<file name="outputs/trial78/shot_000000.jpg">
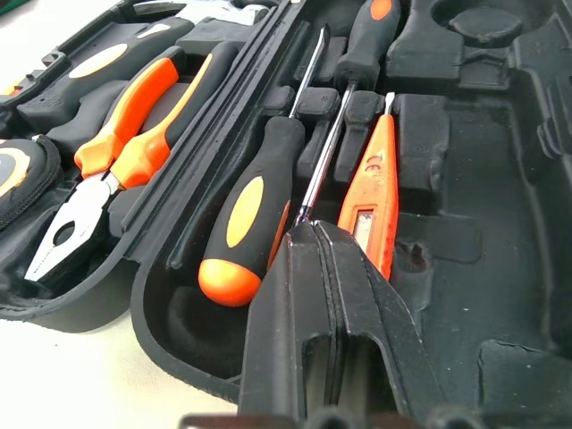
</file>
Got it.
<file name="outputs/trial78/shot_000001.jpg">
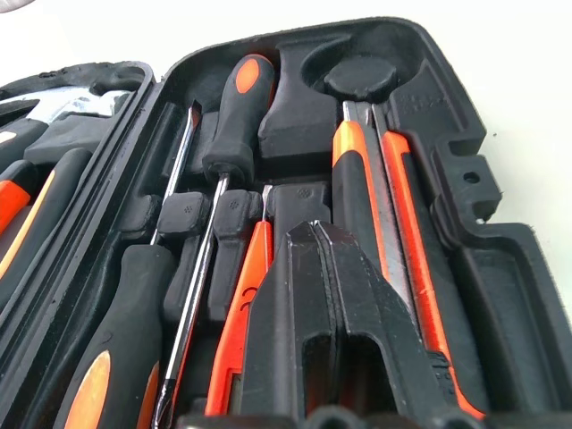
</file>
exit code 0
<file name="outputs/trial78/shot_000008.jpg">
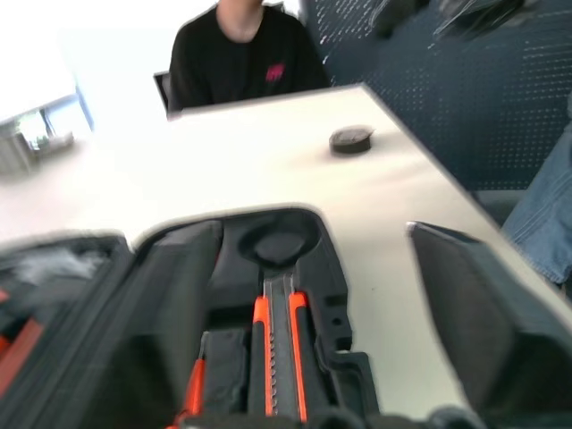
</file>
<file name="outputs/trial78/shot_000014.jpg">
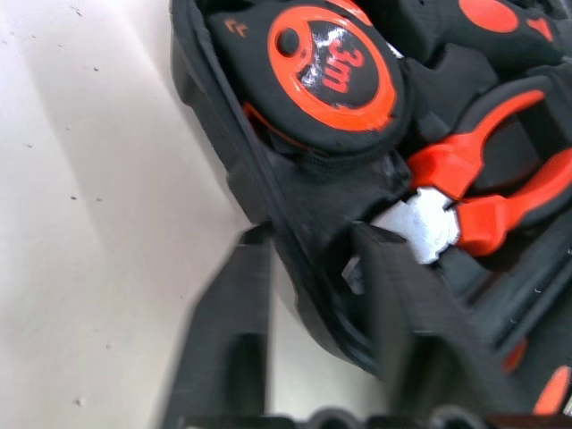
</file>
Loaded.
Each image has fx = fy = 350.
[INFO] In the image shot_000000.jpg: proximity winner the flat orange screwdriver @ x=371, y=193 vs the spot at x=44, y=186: The flat orange screwdriver @ x=371, y=193
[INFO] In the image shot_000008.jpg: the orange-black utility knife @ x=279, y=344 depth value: 164 millimeters
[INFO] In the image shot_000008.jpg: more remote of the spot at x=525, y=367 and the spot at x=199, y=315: The spot at x=199, y=315
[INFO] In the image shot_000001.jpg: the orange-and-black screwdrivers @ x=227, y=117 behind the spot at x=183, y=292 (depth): 44 millimeters
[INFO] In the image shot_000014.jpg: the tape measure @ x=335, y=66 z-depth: 101 millimeters
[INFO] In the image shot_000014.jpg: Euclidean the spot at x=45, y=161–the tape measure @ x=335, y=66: 88 millimeters
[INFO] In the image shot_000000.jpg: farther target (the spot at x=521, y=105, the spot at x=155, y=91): The spot at x=155, y=91
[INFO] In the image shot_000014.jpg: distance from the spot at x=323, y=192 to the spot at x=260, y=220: 19 millimeters
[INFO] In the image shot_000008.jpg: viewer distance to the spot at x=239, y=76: 961 millimeters
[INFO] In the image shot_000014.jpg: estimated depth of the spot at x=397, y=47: 133 millimeters
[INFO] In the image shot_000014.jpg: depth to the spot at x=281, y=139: 96 millimeters
